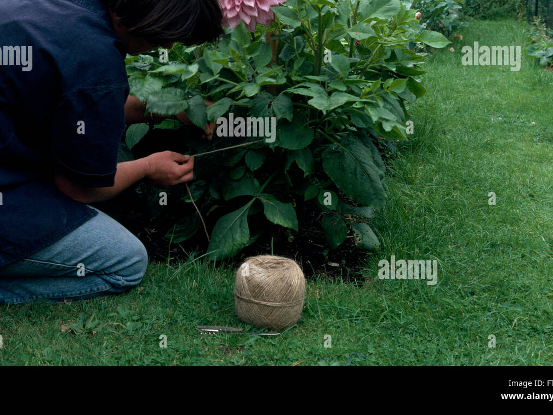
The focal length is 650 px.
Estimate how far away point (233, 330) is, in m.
2.230
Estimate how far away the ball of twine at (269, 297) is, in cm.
220.3
